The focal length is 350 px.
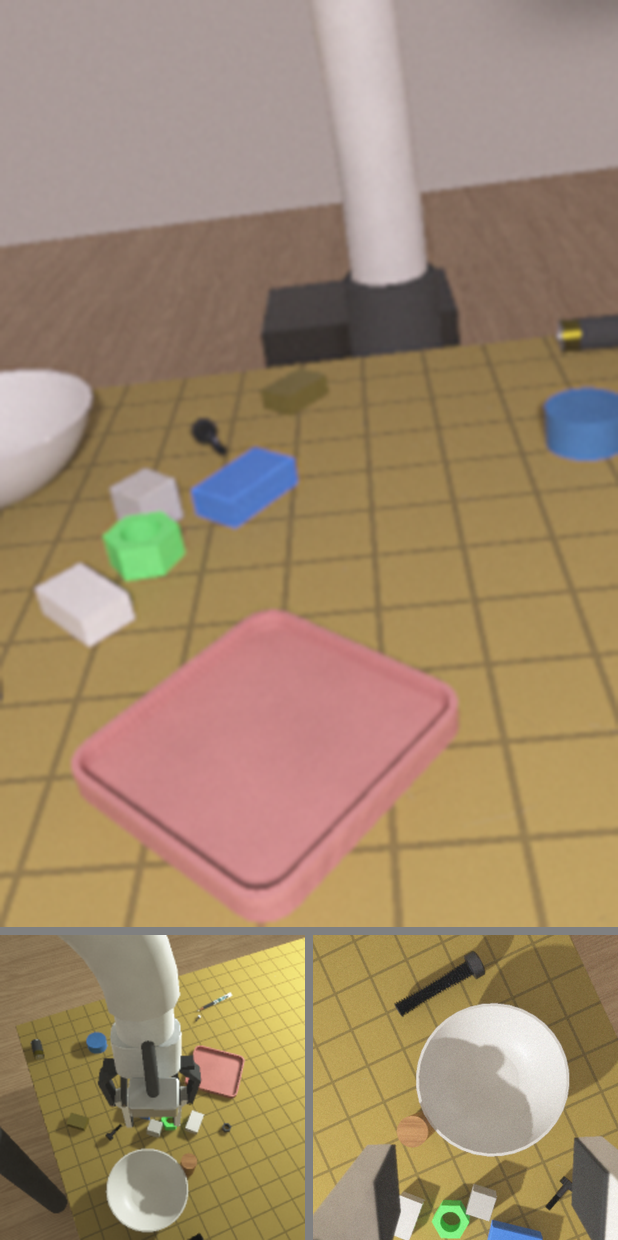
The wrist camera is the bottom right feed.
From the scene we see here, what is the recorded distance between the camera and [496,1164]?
43.1cm

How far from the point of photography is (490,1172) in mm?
431

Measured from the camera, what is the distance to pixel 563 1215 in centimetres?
42.7

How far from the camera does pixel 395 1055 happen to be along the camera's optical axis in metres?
0.436

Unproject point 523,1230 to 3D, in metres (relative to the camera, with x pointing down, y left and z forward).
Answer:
(0.171, -0.070, 0.420)

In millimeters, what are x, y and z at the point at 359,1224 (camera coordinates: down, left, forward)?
(29, 22, 75)

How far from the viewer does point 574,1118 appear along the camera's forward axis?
0.425 meters

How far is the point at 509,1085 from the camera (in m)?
0.425

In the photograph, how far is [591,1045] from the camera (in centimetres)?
42.3

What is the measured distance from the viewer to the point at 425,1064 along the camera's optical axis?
39.1cm

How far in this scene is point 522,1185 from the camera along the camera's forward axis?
1.408 ft

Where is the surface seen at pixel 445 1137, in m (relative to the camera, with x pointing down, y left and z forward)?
(0.055, 0.021, 0.380)
